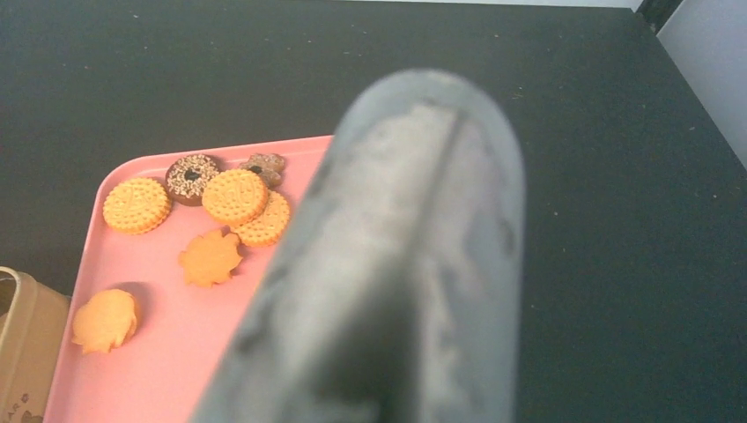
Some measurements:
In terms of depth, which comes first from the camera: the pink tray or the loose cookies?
the pink tray
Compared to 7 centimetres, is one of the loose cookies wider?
no
